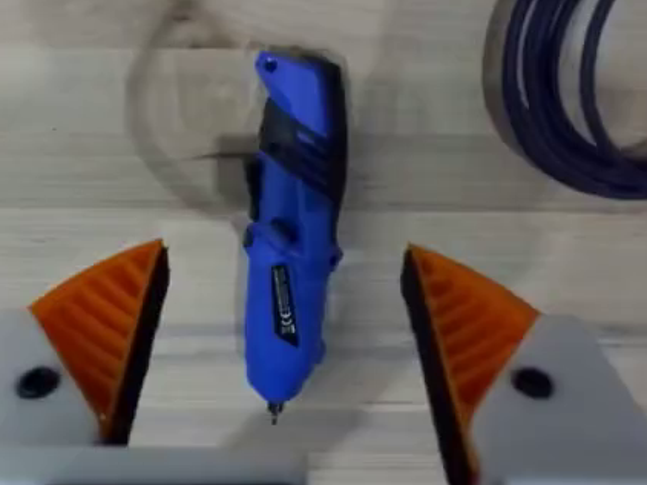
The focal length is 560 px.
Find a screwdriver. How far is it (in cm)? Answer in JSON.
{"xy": [293, 278], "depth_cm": 31.1}
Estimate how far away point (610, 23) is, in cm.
29.9
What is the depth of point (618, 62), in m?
0.31
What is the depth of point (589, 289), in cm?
35.4
